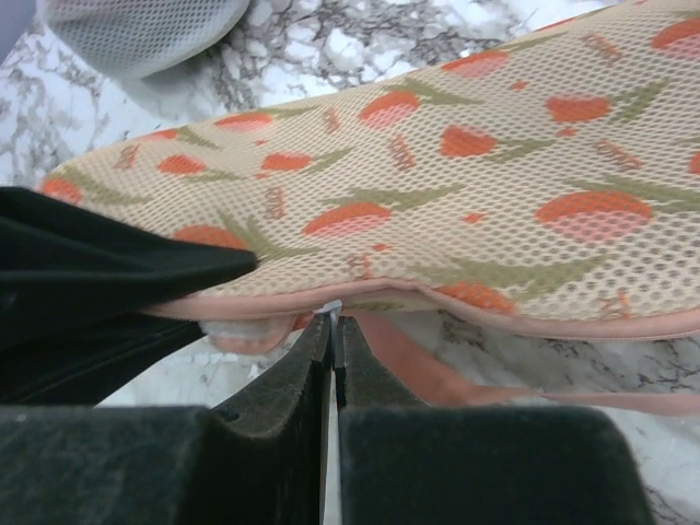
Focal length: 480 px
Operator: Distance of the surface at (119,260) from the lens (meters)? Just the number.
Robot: 0.135
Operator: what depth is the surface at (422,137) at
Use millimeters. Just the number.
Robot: 191
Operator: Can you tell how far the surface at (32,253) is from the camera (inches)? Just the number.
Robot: 5.0
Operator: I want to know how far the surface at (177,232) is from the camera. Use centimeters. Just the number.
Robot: 16.7
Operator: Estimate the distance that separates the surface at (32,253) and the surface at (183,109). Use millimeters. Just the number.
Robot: 269
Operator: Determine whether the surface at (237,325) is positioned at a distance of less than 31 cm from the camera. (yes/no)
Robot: yes
